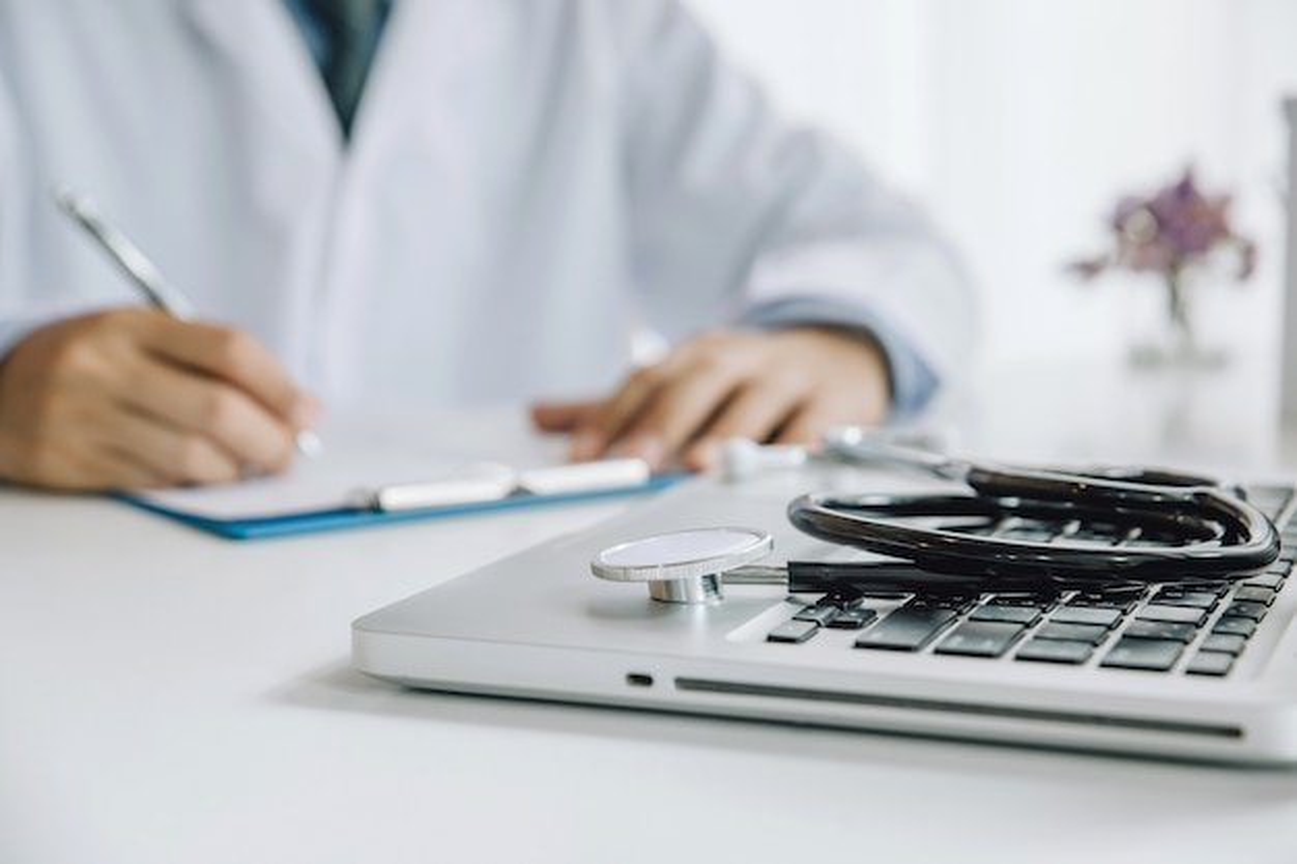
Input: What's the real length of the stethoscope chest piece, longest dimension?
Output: 5.2 centimetres
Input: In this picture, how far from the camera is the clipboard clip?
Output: 100.6 centimetres
